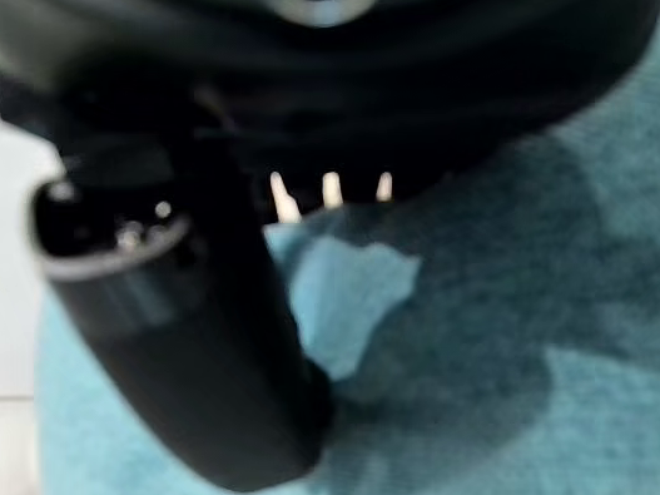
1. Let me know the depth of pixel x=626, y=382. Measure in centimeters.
10 cm
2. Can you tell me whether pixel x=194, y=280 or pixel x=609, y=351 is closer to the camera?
pixel x=194, y=280
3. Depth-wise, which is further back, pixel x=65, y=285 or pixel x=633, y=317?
pixel x=633, y=317
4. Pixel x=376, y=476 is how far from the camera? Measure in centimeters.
11 cm
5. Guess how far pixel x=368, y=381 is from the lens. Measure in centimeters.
11 cm
